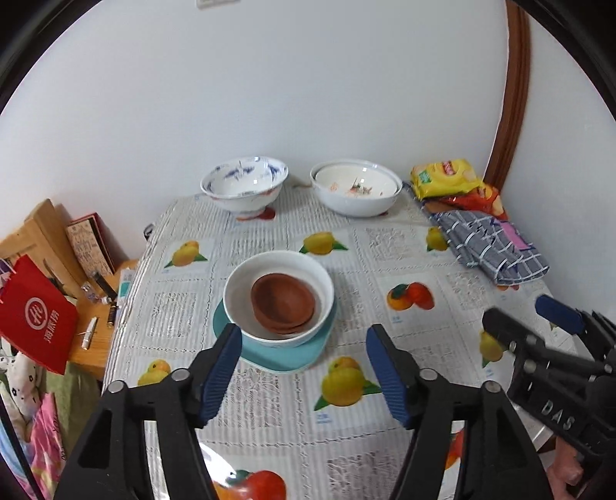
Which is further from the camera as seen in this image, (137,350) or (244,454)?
(137,350)

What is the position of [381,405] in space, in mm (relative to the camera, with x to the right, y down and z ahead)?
(91, 162, 234)

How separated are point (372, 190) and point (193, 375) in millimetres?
537

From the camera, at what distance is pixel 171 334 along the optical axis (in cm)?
29.3

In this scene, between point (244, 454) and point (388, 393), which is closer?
point (388, 393)

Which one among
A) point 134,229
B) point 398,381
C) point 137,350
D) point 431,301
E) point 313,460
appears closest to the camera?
point 398,381

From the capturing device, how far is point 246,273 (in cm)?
28.4

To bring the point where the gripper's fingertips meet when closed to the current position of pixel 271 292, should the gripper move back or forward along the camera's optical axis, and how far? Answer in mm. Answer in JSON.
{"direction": "forward", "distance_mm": 143}

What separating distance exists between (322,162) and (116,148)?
545mm

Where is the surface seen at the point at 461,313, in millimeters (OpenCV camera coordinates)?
(254, 73, 316)

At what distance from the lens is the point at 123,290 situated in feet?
1.613

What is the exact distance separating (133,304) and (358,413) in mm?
377

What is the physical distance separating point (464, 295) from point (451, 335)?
0.296 feet

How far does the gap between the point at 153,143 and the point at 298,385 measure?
597 millimetres

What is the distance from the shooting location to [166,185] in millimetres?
516

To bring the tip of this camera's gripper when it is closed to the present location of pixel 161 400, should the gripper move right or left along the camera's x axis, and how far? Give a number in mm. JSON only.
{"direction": "left", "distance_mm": 47}

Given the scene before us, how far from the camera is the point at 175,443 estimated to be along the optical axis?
45mm

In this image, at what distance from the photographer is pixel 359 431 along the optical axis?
8.43 inches

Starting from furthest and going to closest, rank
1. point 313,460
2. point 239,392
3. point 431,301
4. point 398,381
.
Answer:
point 431,301, point 239,392, point 313,460, point 398,381

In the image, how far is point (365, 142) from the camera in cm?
51.3

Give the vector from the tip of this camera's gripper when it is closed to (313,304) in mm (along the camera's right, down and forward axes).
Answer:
(11, 7, 137)

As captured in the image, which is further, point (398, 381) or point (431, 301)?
point (431, 301)

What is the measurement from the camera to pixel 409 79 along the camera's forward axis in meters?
0.389

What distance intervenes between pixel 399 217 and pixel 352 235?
5.51 inches

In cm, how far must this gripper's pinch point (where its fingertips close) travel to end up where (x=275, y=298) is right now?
14.7

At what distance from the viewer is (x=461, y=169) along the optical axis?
1.468ft

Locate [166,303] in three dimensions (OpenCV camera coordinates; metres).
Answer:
(-0.219, 0.057, 0.328)
